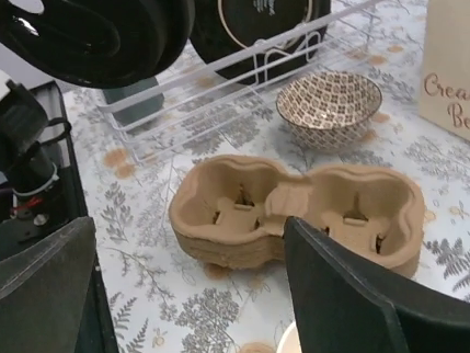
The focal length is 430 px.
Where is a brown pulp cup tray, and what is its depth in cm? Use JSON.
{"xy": [231, 205], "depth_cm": 44.2}
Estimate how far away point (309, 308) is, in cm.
11.9
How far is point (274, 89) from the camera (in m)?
0.644
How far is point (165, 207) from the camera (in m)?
0.517
